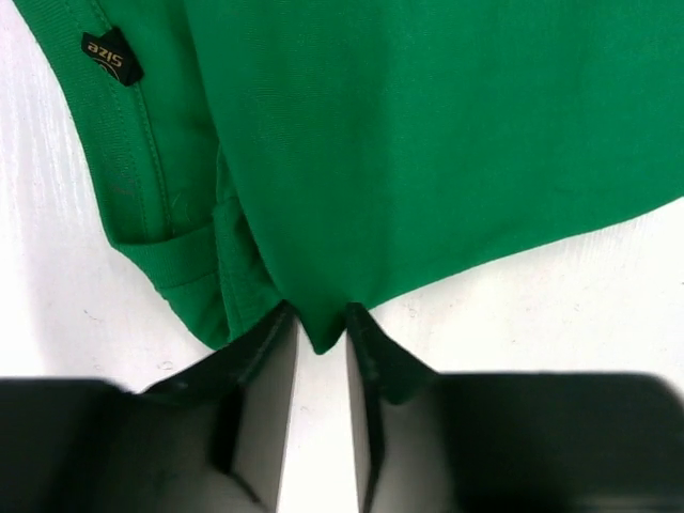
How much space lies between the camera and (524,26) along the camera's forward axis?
0.495 feet

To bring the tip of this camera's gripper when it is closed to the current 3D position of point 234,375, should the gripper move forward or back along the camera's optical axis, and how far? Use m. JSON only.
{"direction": "back", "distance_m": 0.067}

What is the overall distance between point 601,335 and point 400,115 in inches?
6.33

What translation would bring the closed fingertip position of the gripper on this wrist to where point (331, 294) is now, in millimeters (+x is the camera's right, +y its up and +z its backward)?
(3, 4, -20)

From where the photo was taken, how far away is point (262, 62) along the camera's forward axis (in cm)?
13.7

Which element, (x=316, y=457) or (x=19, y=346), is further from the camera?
(x=316, y=457)

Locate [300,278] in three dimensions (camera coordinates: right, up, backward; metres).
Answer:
(-0.014, -0.006, -0.162)

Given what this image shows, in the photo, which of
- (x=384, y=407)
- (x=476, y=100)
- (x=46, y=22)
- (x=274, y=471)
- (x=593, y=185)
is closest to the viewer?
(x=384, y=407)

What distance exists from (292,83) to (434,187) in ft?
0.221

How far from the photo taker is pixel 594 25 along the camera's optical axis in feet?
0.509

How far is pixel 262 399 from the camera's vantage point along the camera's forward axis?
0.292ft

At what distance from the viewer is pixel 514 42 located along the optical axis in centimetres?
15.3

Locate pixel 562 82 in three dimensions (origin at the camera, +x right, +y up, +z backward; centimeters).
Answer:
(8.9, 7.1, -16.2)

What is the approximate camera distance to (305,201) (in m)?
0.158

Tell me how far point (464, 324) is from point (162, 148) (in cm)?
15.4

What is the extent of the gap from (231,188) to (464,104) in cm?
9.3

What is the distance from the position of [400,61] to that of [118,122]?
100mm

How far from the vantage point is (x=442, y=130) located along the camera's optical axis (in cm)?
15.9

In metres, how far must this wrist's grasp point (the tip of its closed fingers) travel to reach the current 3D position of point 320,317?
0.019

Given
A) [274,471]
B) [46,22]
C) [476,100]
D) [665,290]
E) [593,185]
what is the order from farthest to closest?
[665,290]
[593,185]
[476,100]
[46,22]
[274,471]

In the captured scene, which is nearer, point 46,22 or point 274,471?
point 274,471

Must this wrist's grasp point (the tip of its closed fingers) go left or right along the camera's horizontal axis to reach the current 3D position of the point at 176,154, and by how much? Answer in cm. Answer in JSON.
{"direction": "left", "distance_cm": 5.2}

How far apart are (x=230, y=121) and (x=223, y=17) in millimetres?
31

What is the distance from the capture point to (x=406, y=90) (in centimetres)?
15.0

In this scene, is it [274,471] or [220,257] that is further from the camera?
[220,257]

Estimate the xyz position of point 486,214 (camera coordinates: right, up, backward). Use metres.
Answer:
(0.063, 0.021, -0.176)

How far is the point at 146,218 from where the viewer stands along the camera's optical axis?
153mm
